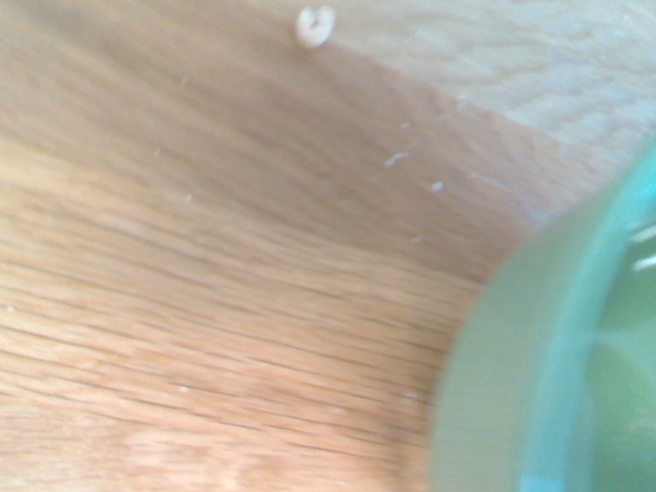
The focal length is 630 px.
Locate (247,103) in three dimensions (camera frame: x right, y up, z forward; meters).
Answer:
(-0.019, 0.033, 0.149)

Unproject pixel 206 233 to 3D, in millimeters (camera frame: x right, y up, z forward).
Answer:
(-27, 3, 142)

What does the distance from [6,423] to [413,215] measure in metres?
0.10

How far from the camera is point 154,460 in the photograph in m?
0.13

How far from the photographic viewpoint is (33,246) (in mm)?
128

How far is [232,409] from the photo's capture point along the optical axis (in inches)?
5.55

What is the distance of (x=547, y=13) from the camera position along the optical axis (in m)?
0.19

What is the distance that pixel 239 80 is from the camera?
0.15 metres

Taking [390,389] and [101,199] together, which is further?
[390,389]

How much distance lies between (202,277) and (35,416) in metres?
0.04

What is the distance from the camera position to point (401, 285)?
160 mm

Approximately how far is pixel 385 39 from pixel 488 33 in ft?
0.11

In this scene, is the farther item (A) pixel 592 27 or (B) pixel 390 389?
(A) pixel 592 27

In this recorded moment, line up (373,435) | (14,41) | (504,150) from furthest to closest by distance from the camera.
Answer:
(504,150), (373,435), (14,41)

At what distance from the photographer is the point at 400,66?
0.17m

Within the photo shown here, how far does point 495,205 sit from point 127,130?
98 millimetres

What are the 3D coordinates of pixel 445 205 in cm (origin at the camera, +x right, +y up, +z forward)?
(3.1, 1.1, 16.8)

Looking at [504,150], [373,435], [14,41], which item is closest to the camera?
[14,41]

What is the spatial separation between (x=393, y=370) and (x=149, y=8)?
0.10 metres

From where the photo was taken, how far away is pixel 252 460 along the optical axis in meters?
0.14

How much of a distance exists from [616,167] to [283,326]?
0.12 metres

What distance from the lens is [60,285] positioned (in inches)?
5.10

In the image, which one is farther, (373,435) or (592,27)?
(592,27)
